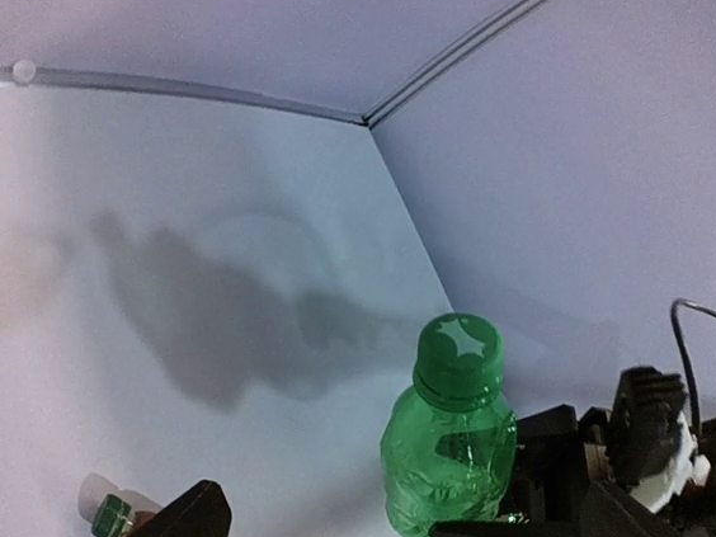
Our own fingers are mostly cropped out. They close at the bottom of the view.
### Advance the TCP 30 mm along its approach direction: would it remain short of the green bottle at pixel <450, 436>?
Yes.

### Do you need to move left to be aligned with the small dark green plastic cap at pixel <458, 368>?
No.

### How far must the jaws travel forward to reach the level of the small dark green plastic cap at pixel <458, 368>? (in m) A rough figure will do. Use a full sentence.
The gripper's remaining advance to be level with the small dark green plastic cap at pixel <458, 368> is 0.05 m.

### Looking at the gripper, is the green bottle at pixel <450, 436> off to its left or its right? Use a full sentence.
In this image, the green bottle at pixel <450, 436> sits on the gripper's right.

